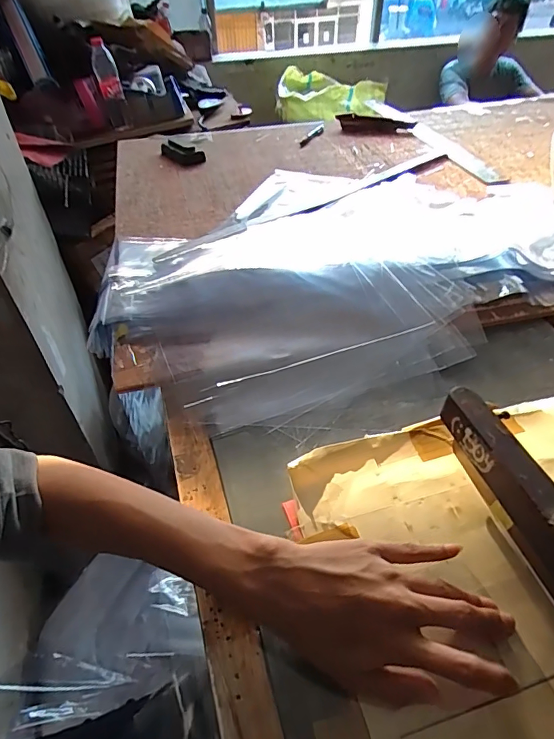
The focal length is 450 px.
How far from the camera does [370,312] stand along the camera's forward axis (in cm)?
49.9

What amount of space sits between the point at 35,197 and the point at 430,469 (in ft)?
3.440

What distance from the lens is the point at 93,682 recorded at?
92.2cm

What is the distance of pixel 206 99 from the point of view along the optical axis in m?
1.456

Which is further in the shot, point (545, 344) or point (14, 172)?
point (14, 172)

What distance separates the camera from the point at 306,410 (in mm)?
423

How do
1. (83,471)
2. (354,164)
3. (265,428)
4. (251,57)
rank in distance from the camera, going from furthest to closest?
(251,57) → (354,164) → (265,428) → (83,471)

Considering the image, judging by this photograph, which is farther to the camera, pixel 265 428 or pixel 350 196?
pixel 350 196

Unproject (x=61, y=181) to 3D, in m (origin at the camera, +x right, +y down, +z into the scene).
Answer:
(-0.544, -0.473, 1.140)

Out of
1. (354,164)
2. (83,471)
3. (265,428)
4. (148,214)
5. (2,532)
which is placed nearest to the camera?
(2,532)

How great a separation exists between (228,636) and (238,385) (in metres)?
0.216

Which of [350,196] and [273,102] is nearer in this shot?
[350,196]

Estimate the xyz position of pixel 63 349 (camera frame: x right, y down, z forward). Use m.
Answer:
(-0.477, -0.045, 1.008)

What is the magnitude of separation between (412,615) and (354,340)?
277mm

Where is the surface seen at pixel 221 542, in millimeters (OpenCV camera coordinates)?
(-35, 111, 289)

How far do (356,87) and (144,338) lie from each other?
1.831 metres

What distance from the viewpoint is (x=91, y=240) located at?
119.8cm

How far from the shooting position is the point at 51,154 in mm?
1069

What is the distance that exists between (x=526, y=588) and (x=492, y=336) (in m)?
0.267

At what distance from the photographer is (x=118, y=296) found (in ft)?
1.715

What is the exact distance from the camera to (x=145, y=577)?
111.3 centimetres

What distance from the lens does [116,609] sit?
42.01 inches

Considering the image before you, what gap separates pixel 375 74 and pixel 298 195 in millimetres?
1763
